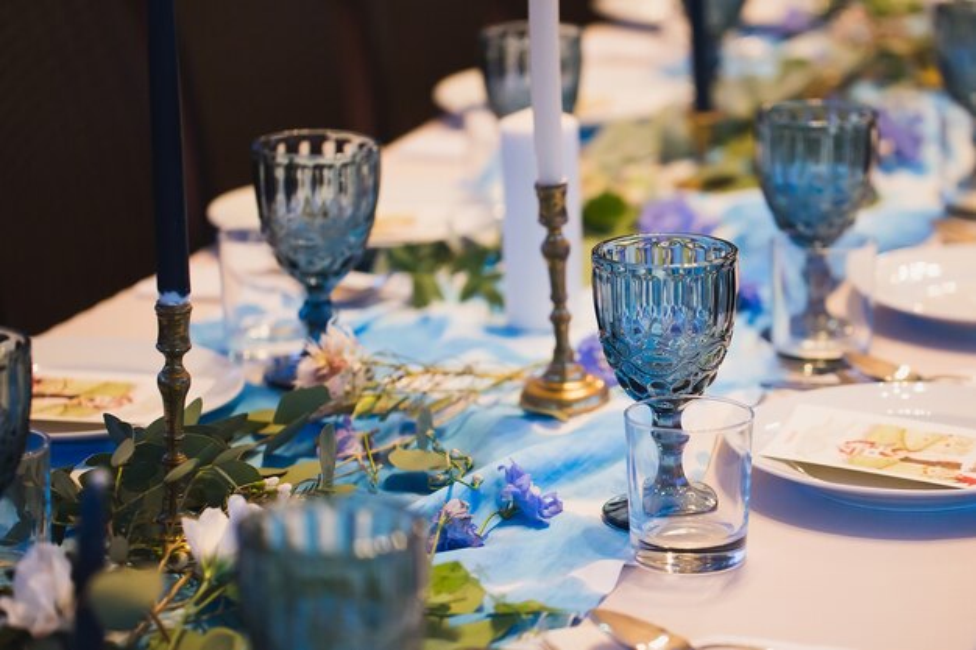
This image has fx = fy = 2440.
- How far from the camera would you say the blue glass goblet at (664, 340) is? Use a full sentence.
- The camera is separated from the blue glass goblet at (664, 340) by 4.5 feet.
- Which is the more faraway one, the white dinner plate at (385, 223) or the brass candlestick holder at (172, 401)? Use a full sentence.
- Comparing how far the white dinner plate at (385, 223) and the brass candlestick holder at (172, 401) are from the camera, the farther is the white dinner plate.
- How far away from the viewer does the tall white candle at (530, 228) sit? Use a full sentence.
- In this image, the depth of the tall white candle at (530, 228) is roughly 5.7 feet.
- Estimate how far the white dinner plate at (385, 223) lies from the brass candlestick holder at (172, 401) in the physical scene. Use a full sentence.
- The vector from the brass candlestick holder at (172, 401) to the white dinner plate at (385, 223) has a length of 2.1 feet.
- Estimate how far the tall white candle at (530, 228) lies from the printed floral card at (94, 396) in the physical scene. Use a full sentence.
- The Euclidean distance from the printed floral card at (94, 396) to the tall white candle at (530, 228) measures 1.2 feet.
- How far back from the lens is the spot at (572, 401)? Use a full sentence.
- In this image, the depth of the spot at (572, 401) is roughly 5.1 feet.
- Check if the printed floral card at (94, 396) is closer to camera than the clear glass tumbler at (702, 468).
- No.
